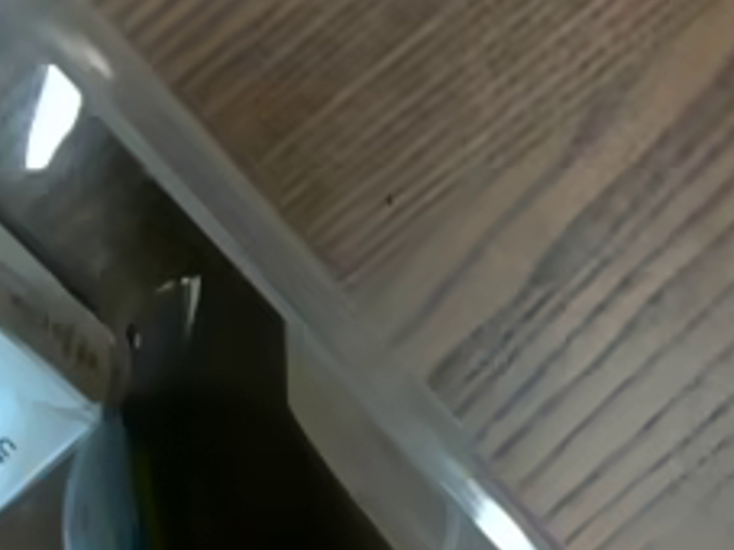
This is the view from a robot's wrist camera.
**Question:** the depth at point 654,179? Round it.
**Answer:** 21 centimeters

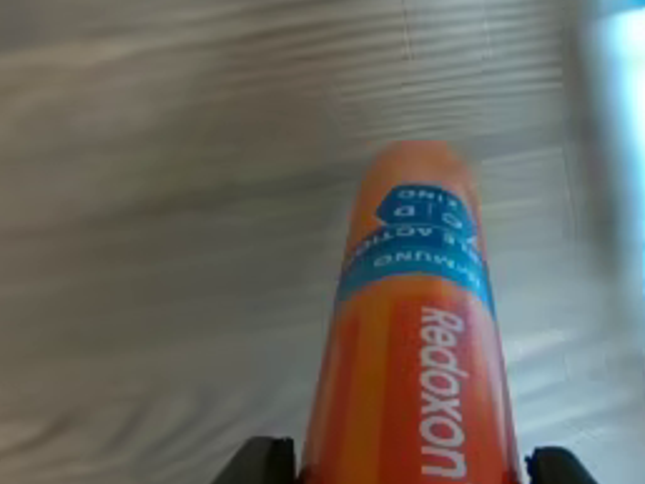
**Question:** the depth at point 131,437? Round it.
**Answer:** 39 centimeters

